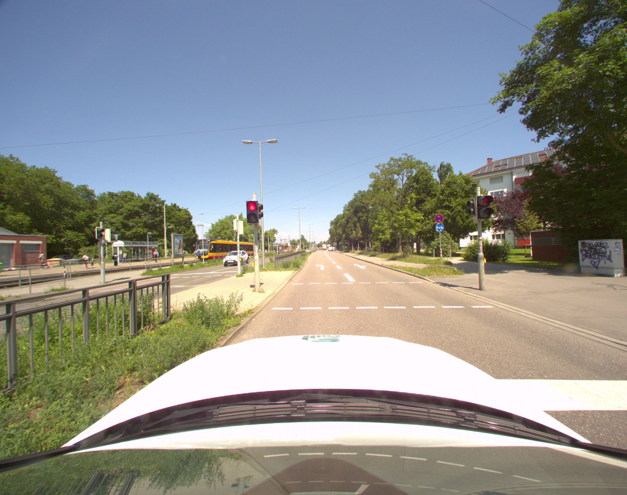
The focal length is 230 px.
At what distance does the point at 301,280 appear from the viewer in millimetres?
11084

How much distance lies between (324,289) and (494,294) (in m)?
5.18

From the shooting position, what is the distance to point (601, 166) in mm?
11068

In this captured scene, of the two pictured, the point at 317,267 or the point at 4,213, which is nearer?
the point at 317,267

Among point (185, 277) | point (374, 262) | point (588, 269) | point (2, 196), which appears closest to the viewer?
point (588, 269)

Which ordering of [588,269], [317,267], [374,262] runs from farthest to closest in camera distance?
[374,262], [317,267], [588,269]

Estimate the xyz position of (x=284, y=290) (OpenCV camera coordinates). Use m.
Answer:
(-1.20, 1.57, 8.46)

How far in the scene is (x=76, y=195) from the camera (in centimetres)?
6307

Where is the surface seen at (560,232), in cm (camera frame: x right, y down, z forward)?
(1215, -69, 1175)

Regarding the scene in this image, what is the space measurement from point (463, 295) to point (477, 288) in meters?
1.19

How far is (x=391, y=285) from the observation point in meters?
9.19

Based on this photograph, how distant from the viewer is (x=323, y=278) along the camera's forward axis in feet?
37.3

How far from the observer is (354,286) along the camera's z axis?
885 cm

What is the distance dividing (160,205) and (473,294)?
209 ft

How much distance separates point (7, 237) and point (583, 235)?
41.9m

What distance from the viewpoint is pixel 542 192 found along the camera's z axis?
39.1 feet

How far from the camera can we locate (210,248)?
37494mm

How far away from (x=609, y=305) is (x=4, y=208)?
7302cm

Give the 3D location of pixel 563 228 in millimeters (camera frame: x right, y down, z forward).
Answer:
(12128, -851, 11575)

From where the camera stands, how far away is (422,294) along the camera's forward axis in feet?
24.1

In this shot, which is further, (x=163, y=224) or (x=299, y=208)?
(x=163, y=224)

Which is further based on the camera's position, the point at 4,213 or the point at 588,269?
the point at 4,213

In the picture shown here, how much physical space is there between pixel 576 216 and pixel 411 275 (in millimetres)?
7906
